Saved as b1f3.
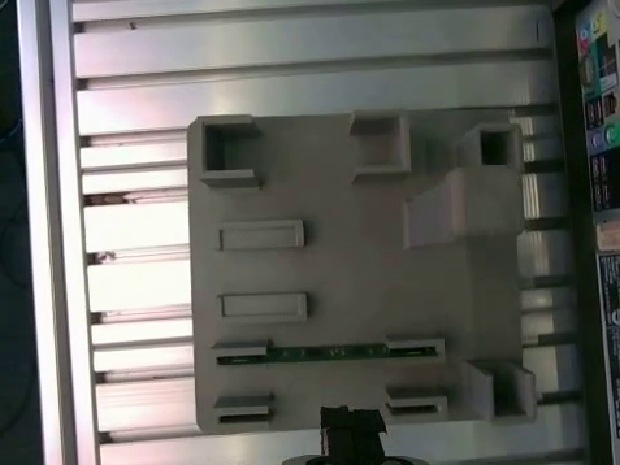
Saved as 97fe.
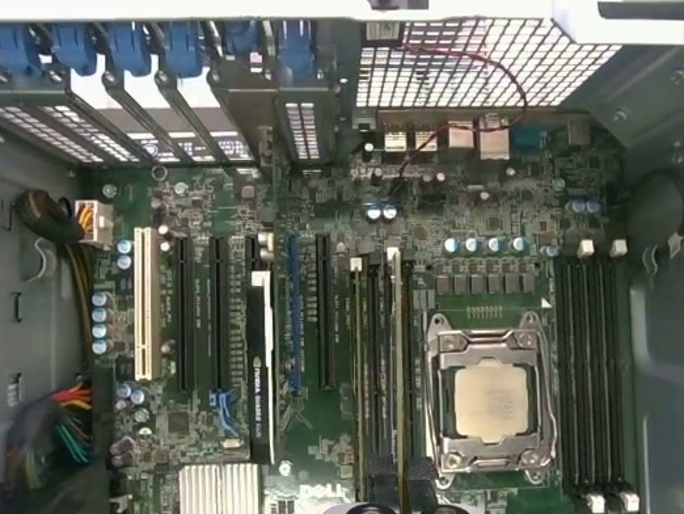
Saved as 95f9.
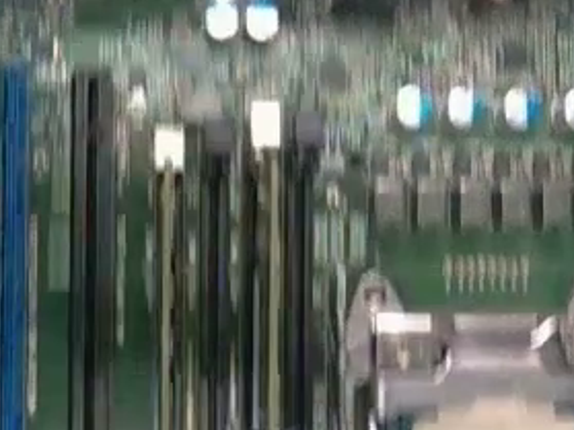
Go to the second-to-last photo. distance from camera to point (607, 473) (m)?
0.295 meters
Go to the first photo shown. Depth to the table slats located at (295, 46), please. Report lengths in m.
0.352 meters
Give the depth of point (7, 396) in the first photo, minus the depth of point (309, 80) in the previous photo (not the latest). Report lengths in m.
0.932 meters
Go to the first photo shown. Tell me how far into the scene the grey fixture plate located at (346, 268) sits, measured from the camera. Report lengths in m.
0.338 meters
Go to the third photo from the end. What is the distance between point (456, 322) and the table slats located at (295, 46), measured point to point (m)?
0.216 meters
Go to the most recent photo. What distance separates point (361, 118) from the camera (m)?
0.199 meters
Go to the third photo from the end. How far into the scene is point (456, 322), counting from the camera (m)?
0.339 meters
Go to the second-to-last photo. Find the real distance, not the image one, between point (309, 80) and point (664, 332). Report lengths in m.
0.237 meters
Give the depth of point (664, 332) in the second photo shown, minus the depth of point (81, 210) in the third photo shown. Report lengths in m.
0.092 meters
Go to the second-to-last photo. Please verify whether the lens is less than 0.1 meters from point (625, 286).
no
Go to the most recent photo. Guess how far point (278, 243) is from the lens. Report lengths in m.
0.196 meters
